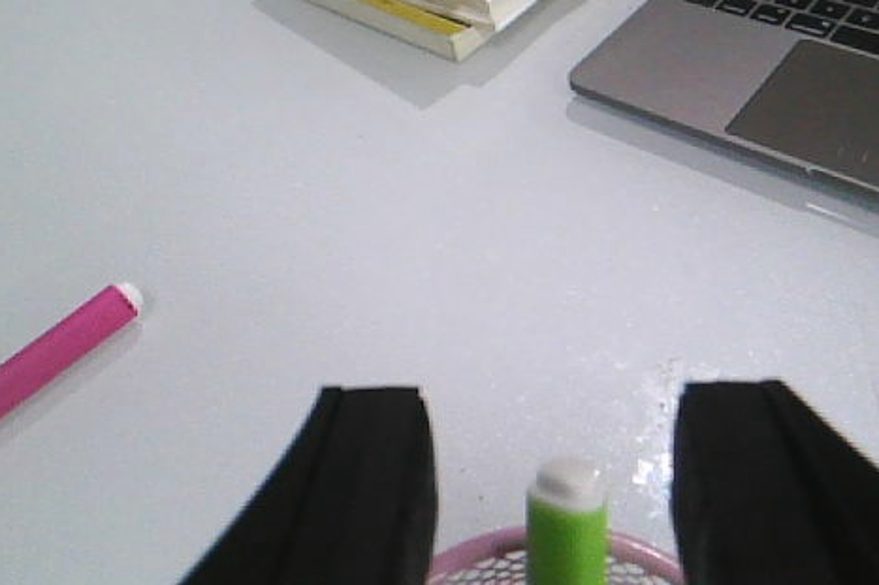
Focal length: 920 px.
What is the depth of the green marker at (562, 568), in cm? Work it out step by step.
Physical size ≈ 1.1 cm
Endpoints: (527, 568), (607, 568)
Apparent size = 607 - 527 = 80 px
Distance = focal length * physical size / apparent size = 920 * 1.1 / 80 = 12.7 cm
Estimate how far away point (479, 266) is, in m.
0.378
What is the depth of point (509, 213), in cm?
39.8
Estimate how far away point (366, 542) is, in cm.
8.1
